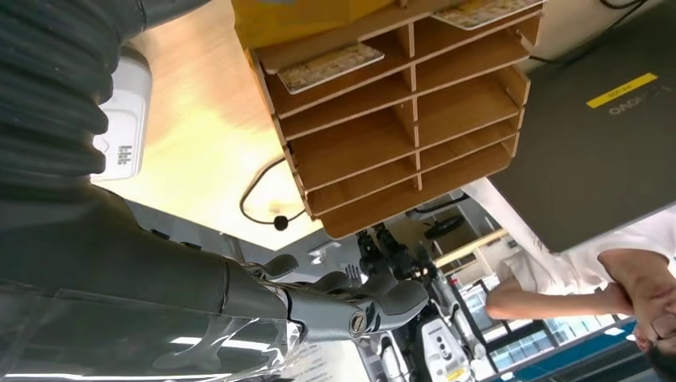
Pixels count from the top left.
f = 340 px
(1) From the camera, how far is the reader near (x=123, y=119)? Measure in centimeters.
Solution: Its depth is about 24.9 centimeters.
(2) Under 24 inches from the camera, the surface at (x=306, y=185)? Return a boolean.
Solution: True
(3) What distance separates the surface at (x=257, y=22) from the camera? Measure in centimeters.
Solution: It's about 22.3 centimeters away.
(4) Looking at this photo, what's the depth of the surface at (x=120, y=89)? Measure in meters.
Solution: It's 0.232 meters away.
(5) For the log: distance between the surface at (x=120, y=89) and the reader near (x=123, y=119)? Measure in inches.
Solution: Estimated: 1.0 inches.
